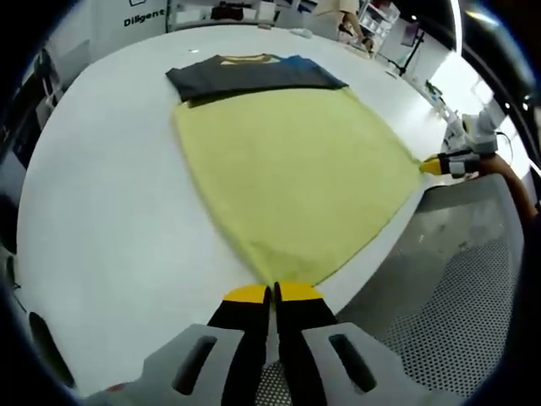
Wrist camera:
(1) Which is farther away in this picture, the folded dark grey garment at (244, 77) or the pale yellow garment at (296, 169)?
Solution: folded dark grey garment
(2) Estimate depth: the spot at pixel (137, 192). Report lengths in mm. Digits only.
Solution: 128
(3) Which is nearer to us in this shot, the spot at pixel (360, 64) or the spot at pixel (204, 130)?
Solution: spot at pixel (204, 130)
(4) Does the gap between the lens and the spot at pixel (156, 80) exceed 500 millimeters? Return a boolean.
Solution: False
(5) From the camera's point of view, is the spot at pixel (309, 181) or the spot at pixel (297, 231) farther away?
Solution: spot at pixel (309, 181)
(6) Need depth of the spot at pixel (172, 85) from the camera. Report lengths in mm. Digits only.
Solution: 212
(7) Let me check the distance from the spot at pixel (297, 231) to the folded dark grey garment at (244, 77). Report lengths in mm. Digits only.
Solution: 254
